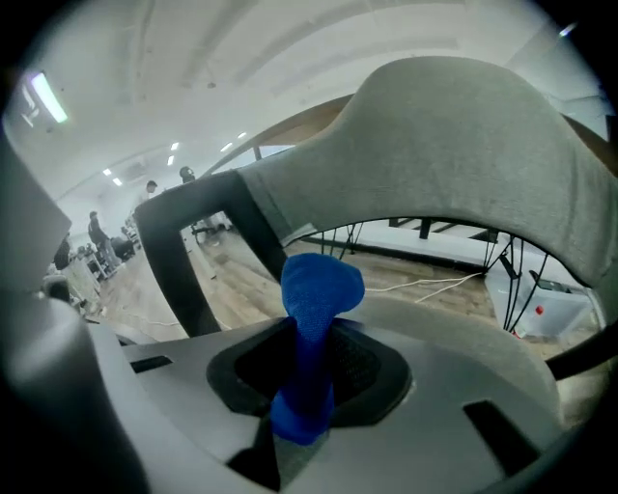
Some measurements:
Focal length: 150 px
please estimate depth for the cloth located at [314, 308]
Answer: About 3.7 in
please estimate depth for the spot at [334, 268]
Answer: About 4.5 in
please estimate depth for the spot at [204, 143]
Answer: About 107.4 in
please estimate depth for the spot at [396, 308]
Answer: About 6.8 in
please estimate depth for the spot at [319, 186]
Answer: About 7.1 in
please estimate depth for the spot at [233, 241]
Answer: About 65.7 in
